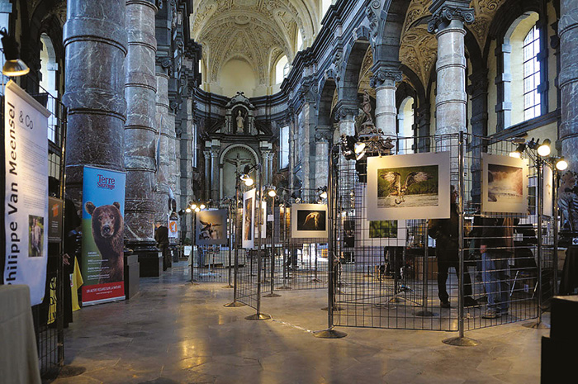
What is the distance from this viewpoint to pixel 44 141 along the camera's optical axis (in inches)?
152

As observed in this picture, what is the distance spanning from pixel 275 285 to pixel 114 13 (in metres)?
7.03

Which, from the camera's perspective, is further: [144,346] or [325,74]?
[325,74]

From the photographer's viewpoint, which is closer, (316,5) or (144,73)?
(144,73)

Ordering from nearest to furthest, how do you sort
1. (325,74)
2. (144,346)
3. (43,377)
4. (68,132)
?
(43,377) < (144,346) < (68,132) < (325,74)

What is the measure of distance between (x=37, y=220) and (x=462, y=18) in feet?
42.6

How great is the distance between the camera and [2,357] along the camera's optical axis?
2646 millimetres

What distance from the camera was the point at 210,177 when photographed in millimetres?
41531

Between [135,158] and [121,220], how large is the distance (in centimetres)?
395

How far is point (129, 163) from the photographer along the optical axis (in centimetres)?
1173

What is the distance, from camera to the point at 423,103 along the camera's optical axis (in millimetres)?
27656

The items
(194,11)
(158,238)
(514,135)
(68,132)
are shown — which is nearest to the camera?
(68,132)

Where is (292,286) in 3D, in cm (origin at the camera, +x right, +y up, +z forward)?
(9, -225, 1161)

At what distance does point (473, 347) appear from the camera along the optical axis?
5383mm

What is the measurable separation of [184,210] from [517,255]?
2347cm

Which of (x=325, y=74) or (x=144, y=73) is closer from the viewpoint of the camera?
(x=144, y=73)

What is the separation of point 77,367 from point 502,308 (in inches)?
225

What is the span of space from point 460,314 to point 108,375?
382 cm

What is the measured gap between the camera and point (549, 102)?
1766 centimetres

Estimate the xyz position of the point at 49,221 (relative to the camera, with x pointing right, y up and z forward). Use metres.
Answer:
(-2.62, -0.33, 5.37)

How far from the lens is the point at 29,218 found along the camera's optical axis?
3520mm

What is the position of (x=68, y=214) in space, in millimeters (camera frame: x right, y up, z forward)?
(-3080, -312, 6867)

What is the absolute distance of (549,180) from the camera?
7.17 metres
